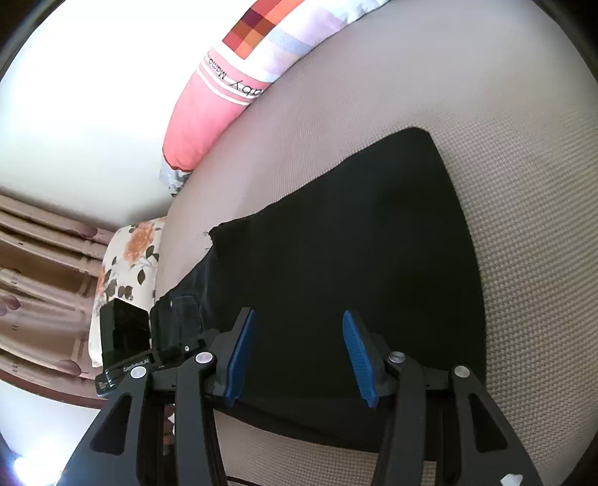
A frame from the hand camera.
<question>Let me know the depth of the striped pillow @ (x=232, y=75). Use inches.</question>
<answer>12.9in</answer>
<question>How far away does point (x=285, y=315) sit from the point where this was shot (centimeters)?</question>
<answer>18.9cm</answer>
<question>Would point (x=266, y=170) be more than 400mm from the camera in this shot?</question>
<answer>no</answer>
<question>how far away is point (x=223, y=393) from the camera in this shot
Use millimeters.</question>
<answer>62mm</answer>
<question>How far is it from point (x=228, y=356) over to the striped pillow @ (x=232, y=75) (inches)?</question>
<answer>18.2in</answer>
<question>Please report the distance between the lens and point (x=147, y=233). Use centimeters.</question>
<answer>73.8cm</answer>
